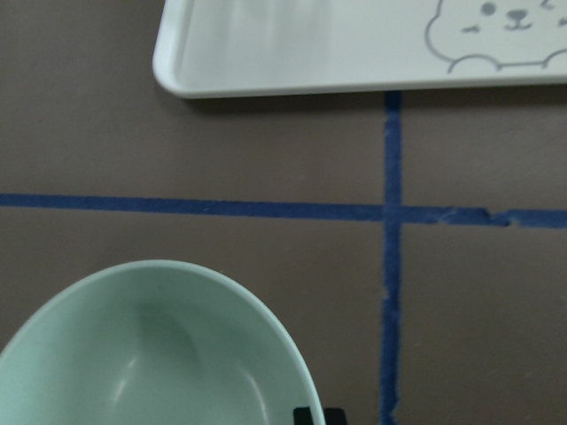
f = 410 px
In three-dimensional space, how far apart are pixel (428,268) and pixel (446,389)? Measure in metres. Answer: 0.058 metres
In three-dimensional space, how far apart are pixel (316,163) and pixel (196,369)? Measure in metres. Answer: 0.133 metres
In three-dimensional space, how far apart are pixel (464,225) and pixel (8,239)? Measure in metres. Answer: 0.302 metres
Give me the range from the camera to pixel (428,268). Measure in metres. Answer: 0.214 metres
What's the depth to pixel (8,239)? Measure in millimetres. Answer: 292 millimetres
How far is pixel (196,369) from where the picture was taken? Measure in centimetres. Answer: 20.4 centimetres
